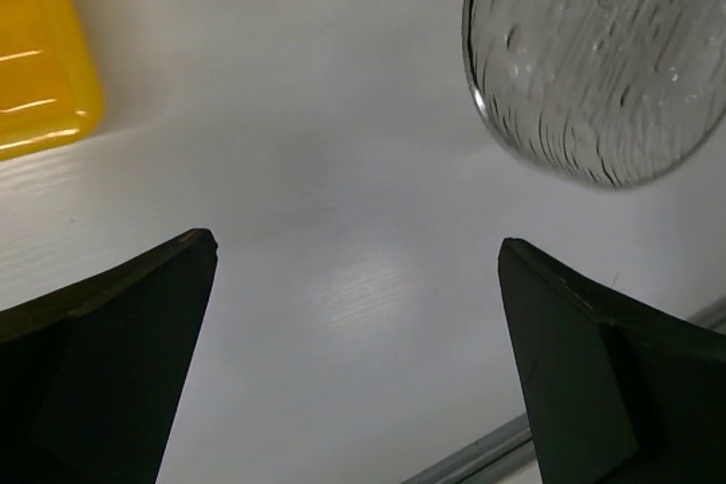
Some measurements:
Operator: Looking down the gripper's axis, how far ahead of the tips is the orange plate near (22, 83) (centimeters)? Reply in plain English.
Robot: Measured along the approach axis, the fingertips are short of the orange plate near (22, 83) by 12.2 cm.
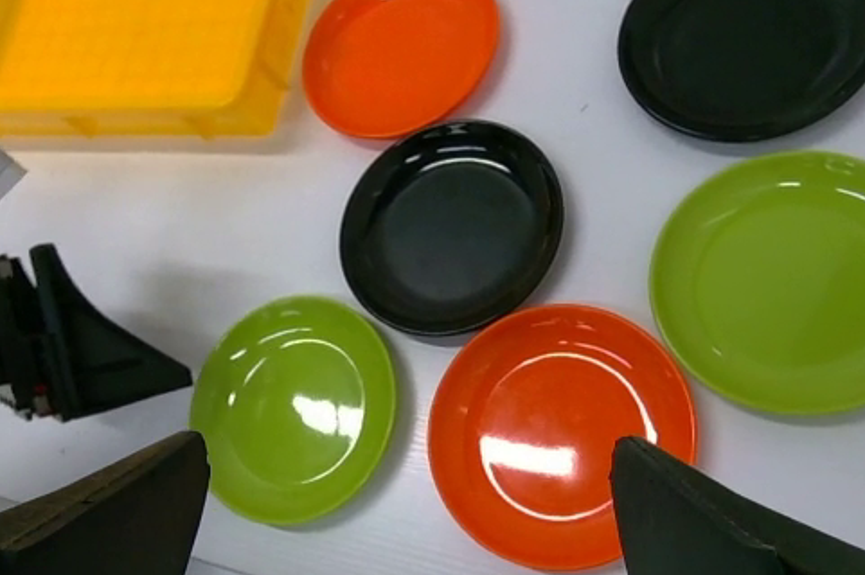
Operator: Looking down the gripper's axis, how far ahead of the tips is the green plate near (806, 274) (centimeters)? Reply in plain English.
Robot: Measured along the approach axis, the fingertips are short of the green plate near (806, 274) by 20.6 cm.
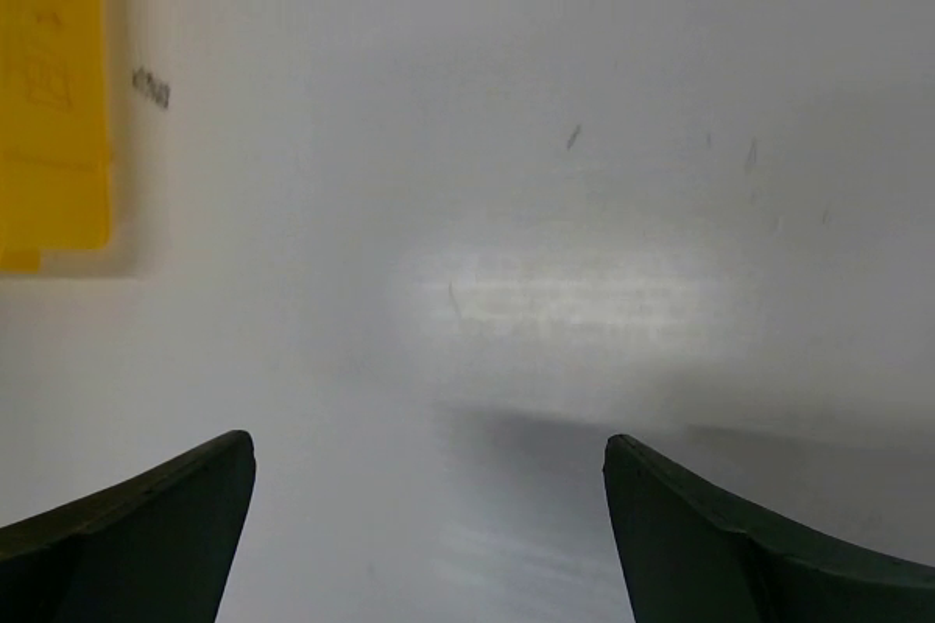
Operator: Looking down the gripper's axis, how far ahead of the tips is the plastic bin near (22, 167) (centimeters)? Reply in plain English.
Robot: Measured along the approach axis, the fingertips are short of the plastic bin near (22, 167) by 14.6 cm.
